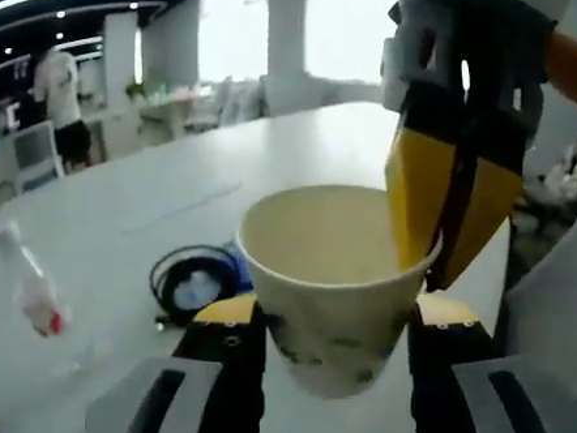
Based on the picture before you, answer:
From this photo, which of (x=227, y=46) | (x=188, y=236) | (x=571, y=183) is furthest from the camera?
(x=227, y=46)

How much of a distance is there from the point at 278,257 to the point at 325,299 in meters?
0.050

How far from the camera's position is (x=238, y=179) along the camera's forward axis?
68.4 centimetres

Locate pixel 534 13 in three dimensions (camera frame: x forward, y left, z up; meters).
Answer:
(0.059, -0.106, 0.088)

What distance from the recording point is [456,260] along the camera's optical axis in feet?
0.260

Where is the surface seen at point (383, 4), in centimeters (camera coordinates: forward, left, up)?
(186.9, -79.9, 192.6)

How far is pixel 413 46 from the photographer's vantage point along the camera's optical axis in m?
0.085

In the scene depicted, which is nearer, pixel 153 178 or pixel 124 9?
pixel 153 178

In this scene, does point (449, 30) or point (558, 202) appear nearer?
point (449, 30)

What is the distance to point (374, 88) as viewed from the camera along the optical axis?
2.308 m

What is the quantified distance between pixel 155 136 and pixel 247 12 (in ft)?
7.589

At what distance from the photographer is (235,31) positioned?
326.9cm

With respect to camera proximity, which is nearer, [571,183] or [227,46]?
[571,183]

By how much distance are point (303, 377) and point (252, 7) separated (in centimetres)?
400.9

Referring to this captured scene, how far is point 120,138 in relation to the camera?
261.5 cm

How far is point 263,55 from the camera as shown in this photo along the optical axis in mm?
3126

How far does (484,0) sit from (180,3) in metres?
5.838

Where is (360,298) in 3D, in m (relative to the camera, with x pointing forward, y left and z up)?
(0.070, -0.019, -0.022)

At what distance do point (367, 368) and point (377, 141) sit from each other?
0.977 metres

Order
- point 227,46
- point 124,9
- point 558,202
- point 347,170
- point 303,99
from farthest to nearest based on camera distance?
point 124,9 > point 227,46 > point 303,99 > point 558,202 > point 347,170

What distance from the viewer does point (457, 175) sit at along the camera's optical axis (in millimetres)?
85

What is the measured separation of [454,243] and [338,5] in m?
2.980

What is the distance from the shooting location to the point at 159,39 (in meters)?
4.597
